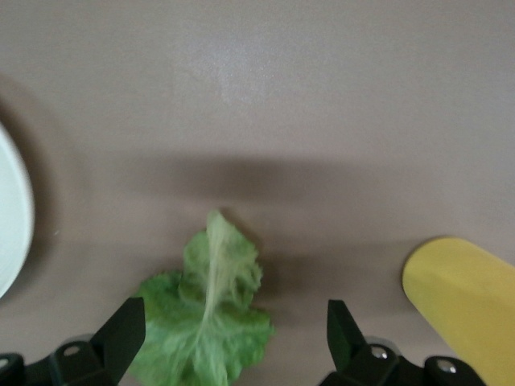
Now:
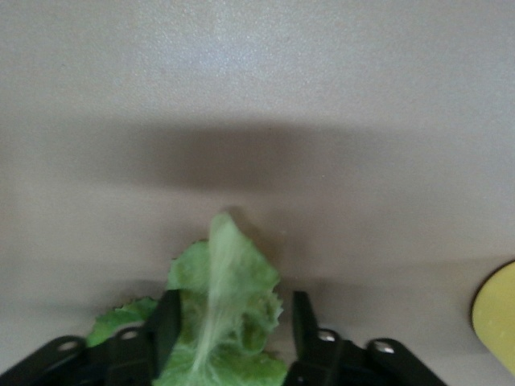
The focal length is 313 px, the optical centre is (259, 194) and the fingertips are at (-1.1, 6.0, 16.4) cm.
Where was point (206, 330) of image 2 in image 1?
[210, 289]
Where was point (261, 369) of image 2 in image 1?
[252, 318]
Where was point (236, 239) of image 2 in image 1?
[224, 226]
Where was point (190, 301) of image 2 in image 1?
[199, 271]
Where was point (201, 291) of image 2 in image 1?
[205, 263]
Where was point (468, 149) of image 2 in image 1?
[392, 170]
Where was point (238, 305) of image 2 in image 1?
[230, 271]
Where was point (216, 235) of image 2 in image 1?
[211, 224]
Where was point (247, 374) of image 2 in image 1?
[241, 320]
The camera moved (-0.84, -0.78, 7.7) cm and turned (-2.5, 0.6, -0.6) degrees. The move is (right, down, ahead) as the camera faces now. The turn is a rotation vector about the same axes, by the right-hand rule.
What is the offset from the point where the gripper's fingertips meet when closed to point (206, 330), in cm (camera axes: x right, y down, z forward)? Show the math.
Same point in image 1: (210, 289)
Lens distortion: small
Without the rotation = (210, 289) rotated by (2.5, -0.6, 0.6) degrees = (206, 274)
Shift in y = 274 - 330 = -56 px
Pixels from centre = 274 - 194 = 80 px
Depth = (focal length * move down - pixels from centre * move ahead) / shift = (313 * (-0.78) - 80 * 7.7) / (-56) = (-244.14 - 616) / (-56) = -860.14 / (-56) = 15.4 cm
Right of the camera = (x - centre x) * depth / focal length = (206 - 259) * 15.4 / 313 = -2.6 cm
Down from the camera = (y - centre y) * depth / focal length = (330 - 194) * 15.4 / 313 = 6.7 cm
From the fingertips = (right, down, depth) - fingertips = (-2.6, 6.7, 15.4) - (-1.1, 6.0, 16.4) = (-1.5, 0.7, -1.0) cm
Between the fingers? yes
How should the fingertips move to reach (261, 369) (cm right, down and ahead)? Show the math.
Same point in image 1: (252, 318)
Lens distortion: small
Without the rotation = (252, 318) rotated by (2.5, -0.6, 0.6) degrees = (248, 302)
Shift in y = 302 - 369 = -67 px
Pixels from centre = 302 - 194 = 108 px
Depth = (focal length * move down - pixels from centre * move ahead) / shift = (313 * (-0.78) - 108 * 7.7) / (-67) = (-244.14 - 831.6) / (-67) = -1075.74 / (-67) = 16.1 cm
Right of the camera = (x - centre x) * depth / focal length = (261 - 259) * 16.1 / 313 = 0.1 cm
Down from the camera = (y - centre y) * depth / focal length = (369 - 194) * 16.1 / 313 = 9.0 cm
From the fingertips = (right, down, depth) - fingertips = (0.1, 9.0, 16.1) - (-1.1, 6.0, 16.4) = (1.2, 3.0, -0.3) cm
Between the fingers? no
